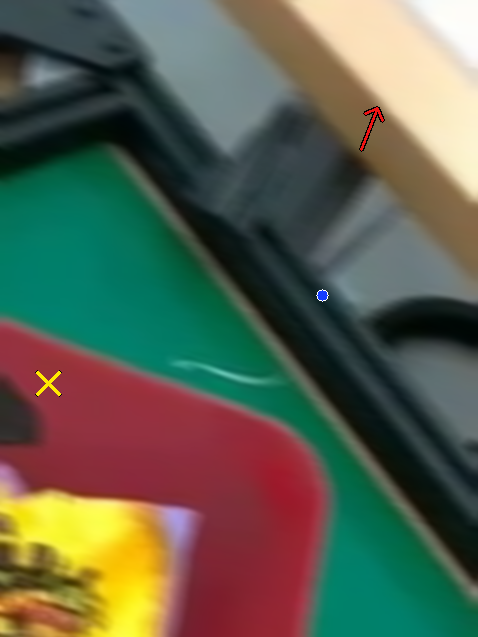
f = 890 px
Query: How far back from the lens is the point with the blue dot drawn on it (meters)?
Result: Approx. 0.323 m
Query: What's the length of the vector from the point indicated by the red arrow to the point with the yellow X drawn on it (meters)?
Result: Approx. 0.222 m
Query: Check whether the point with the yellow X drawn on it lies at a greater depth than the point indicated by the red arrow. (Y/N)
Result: N
